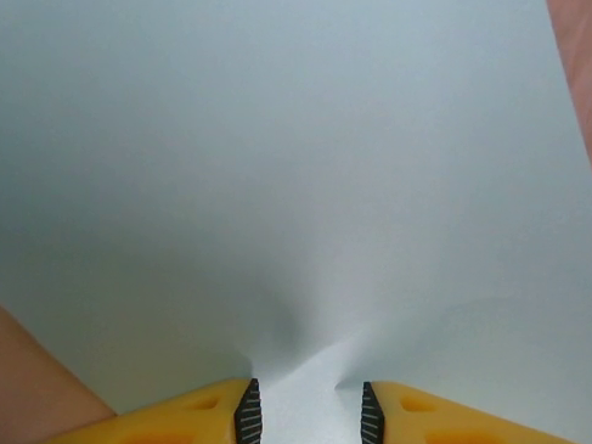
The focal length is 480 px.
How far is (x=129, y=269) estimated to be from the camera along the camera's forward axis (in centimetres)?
6.7

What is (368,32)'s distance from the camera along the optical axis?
3.31 inches

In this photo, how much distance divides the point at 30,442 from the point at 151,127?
0.155 feet

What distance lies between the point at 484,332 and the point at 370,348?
6.4 cm

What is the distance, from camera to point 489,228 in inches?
5.38

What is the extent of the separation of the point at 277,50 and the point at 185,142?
0.020 m

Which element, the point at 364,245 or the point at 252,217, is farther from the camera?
the point at 364,245

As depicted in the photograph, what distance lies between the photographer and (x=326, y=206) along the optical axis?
0.294 feet

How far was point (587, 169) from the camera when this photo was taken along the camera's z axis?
17.4 centimetres

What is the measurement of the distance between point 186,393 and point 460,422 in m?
0.045

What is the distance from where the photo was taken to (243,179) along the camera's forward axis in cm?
7.5

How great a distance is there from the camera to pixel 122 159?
0.062 m

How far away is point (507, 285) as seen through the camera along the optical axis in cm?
15.8

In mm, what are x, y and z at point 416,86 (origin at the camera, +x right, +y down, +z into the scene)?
(24, -27, 97)

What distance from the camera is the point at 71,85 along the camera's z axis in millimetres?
56

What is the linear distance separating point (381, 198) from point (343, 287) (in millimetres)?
20

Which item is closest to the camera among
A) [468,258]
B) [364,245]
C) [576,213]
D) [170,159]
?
[170,159]

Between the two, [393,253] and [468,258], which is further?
[468,258]

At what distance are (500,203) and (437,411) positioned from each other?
8.0cm

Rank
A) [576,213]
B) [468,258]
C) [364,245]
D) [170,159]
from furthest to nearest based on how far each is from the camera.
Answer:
[576,213] > [468,258] > [364,245] > [170,159]

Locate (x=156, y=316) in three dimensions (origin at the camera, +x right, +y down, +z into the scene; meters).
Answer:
(-0.021, 0.014, 0.073)

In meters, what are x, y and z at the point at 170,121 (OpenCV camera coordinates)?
(-0.017, -0.014, 0.065)

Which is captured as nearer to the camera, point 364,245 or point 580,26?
point 364,245
